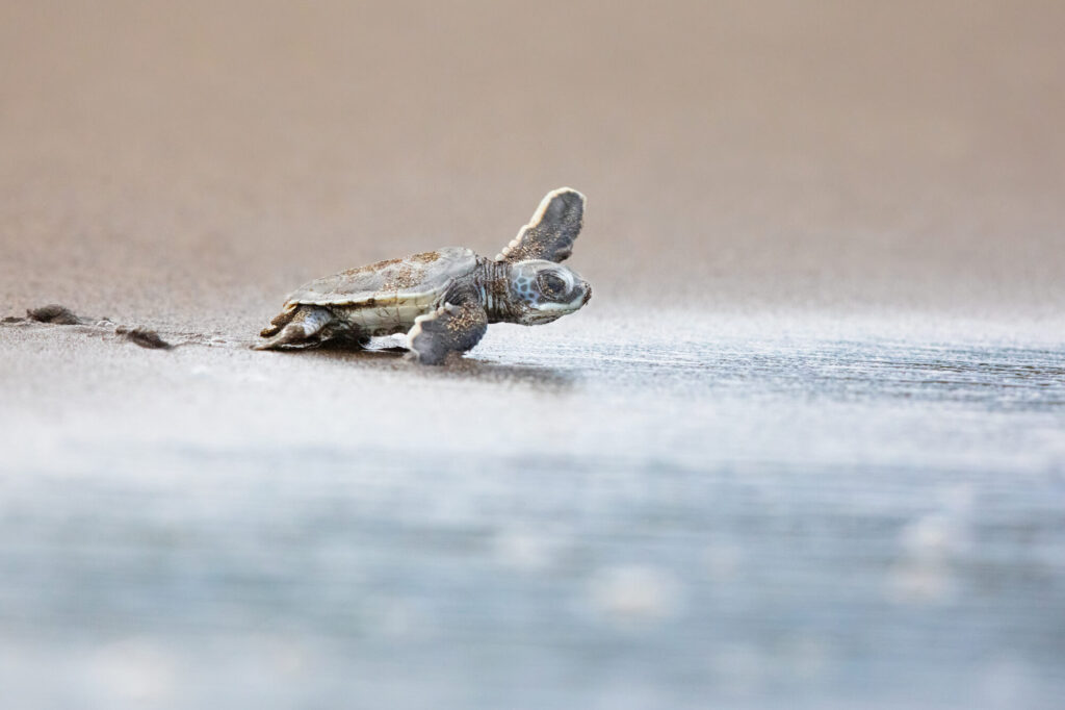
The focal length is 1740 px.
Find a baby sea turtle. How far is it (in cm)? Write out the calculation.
Location: (443, 290)
Edges: (255, 348), (571, 252)
Size in pixels = sqrt((571 - 255)^2 + (348 - 252)^2) = 330 px
Real size ≈ 6.9 cm
Depth = focal length * real size / size in pixels = 1740 * 6.9 / 330 = 36.4 cm
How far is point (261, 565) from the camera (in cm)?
21.8
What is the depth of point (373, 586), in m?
0.214
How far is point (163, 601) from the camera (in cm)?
21.0
